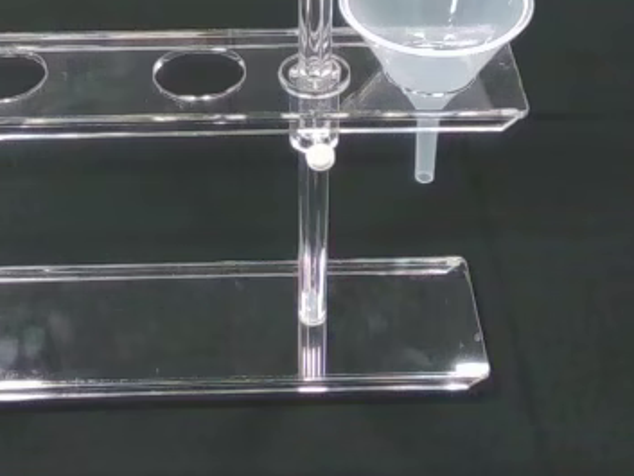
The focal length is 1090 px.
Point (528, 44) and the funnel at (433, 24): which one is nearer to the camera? The funnel at (433, 24).
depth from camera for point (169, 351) 638 mm.
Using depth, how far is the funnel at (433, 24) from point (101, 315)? 268 mm.
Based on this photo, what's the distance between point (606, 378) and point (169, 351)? 249 mm.
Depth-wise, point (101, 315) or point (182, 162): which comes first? Point (101, 315).
